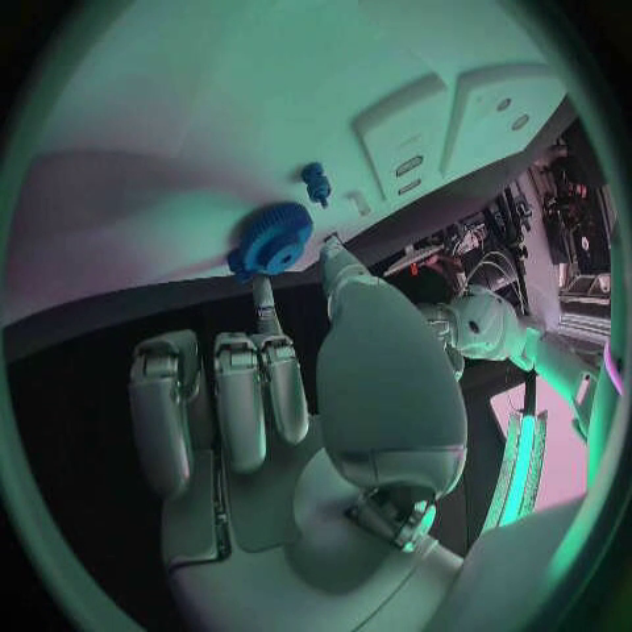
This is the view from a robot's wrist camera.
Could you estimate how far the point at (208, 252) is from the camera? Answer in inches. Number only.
5

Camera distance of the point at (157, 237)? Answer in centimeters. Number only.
8

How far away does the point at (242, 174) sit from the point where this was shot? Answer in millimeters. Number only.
75

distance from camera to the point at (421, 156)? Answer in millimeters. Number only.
95

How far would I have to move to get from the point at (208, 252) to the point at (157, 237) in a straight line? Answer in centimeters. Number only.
5

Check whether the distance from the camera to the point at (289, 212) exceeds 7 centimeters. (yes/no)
Yes

